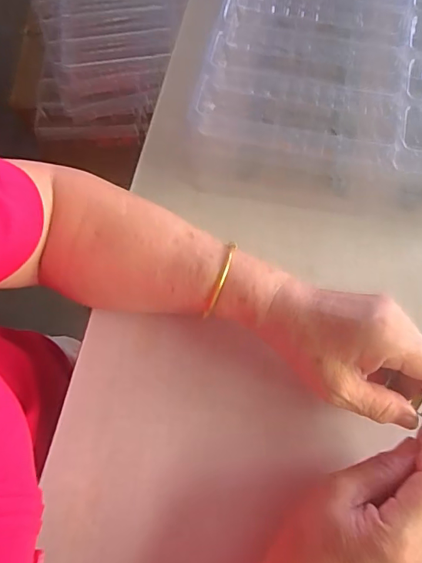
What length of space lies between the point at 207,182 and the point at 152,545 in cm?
30.8

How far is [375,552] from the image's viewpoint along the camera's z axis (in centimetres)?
24.1

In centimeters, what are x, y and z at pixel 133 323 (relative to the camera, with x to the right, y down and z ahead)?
(-6.0, 3.7, 39.6)

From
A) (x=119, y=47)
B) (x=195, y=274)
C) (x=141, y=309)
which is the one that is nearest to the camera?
(x=195, y=274)

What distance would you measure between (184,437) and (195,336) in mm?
82

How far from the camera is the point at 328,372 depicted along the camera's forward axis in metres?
0.289

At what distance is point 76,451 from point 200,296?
154mm

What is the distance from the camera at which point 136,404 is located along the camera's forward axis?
0.374 metres

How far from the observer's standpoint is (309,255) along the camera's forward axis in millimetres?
417

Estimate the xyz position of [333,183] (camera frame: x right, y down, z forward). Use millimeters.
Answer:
(121, -92, 412)

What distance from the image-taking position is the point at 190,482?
1.124 ft

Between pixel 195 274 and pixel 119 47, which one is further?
pixel 119 47

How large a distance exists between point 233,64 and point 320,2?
0.121 metres

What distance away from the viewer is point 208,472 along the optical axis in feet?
1.123

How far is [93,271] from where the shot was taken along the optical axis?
36.9 cm

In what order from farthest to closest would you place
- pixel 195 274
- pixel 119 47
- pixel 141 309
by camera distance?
pixel 119 47
pixel 141 309
pixel 195 274

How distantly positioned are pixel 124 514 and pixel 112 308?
157 mm

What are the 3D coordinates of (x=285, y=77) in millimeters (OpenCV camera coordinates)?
(70, -177, 386)

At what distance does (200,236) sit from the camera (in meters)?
0.360

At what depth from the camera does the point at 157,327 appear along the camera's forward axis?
394 mm

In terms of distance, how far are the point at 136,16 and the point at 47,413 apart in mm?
621

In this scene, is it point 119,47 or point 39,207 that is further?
point 119,47

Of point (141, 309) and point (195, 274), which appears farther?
point (141, 309)
